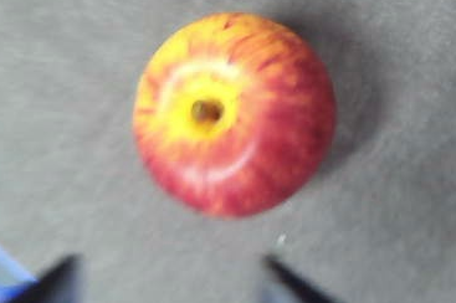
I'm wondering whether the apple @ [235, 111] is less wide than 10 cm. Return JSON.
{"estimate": true}
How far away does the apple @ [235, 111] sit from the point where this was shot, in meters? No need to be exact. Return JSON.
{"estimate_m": 0.19}
